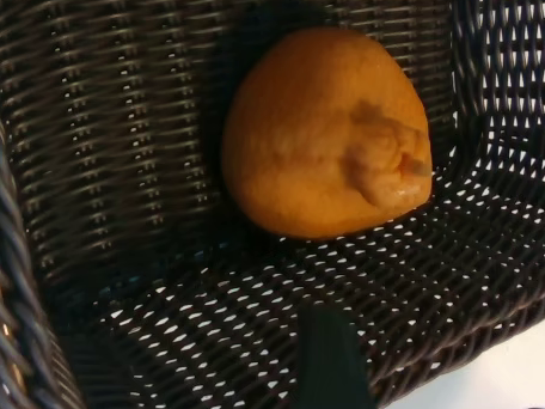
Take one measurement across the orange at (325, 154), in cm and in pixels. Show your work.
Actual size ≈ 5.6 cm
Endpoints: (312, 29), (334, 235)
Apparent size = sqrt((334 - 312)^2 + (235 - 29)^2) = 207 px
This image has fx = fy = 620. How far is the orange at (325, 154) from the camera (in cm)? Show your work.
Distance = focal length * actual size / apparent size = 620 * 5.6 / 207 = 16.8 cm
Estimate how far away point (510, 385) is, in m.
0.339
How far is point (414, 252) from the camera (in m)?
0.180
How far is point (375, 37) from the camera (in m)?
0.190
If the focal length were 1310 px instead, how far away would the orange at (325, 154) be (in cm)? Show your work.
Distance = focal length * actual size / apparent size = 1310 * 5.6 / 207 = 35.4 cm
